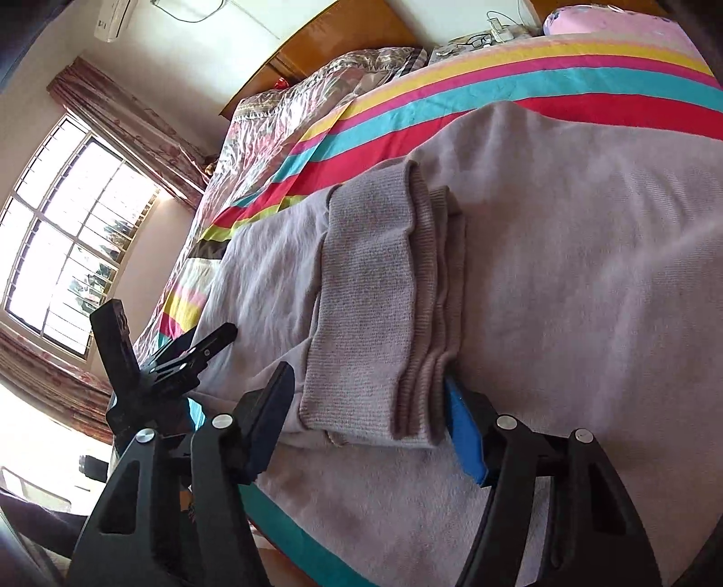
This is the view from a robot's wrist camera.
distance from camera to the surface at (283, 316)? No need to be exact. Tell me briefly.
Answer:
I'd say 8 inches.
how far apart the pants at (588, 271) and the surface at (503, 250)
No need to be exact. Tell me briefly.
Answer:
It's about 2 inches.
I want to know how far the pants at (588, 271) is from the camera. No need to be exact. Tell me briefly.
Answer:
4 inches.
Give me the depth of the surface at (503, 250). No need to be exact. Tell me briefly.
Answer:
5 inches or so.
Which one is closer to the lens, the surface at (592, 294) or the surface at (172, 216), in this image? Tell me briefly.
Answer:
Pretty sure it's the surface at (592, 294).
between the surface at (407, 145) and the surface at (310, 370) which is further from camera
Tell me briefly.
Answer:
The more distant is the surface at (407, 145).
